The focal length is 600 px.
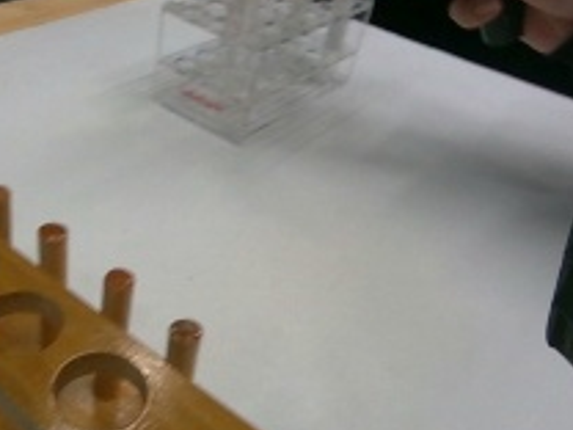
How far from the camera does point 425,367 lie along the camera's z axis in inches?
11.27

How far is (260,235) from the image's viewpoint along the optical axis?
33.4cm

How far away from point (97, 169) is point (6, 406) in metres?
0.231

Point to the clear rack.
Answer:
[260,64]

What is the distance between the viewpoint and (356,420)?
255mm

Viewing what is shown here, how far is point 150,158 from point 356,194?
0.132 m

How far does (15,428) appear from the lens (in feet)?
0.649

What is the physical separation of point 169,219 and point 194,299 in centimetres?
6.0

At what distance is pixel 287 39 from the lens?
1.274ft

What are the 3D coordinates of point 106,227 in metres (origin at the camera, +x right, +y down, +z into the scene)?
(-0.097, 0.007, 0.311)

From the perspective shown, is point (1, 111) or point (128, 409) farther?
point (1, 111)

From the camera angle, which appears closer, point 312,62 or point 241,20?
point 241,20

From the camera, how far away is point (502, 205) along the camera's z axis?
16.23 inches

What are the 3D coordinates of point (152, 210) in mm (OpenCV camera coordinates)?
(-76, -2, 330)

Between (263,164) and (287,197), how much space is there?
35mm

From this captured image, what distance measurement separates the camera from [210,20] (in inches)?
15.07

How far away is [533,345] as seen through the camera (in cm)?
31.3

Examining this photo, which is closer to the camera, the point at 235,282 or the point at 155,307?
the point at 155,307
